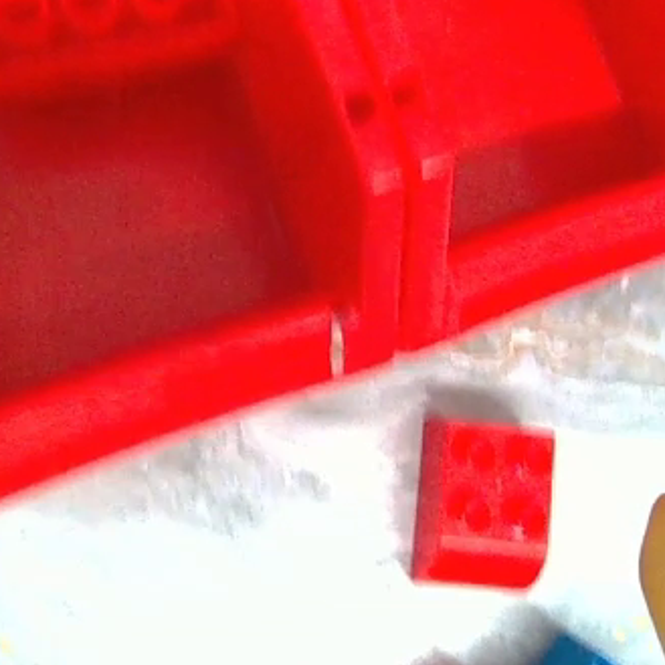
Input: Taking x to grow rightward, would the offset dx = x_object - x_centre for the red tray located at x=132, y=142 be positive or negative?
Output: negative
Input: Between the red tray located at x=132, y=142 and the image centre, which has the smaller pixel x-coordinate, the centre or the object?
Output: the object
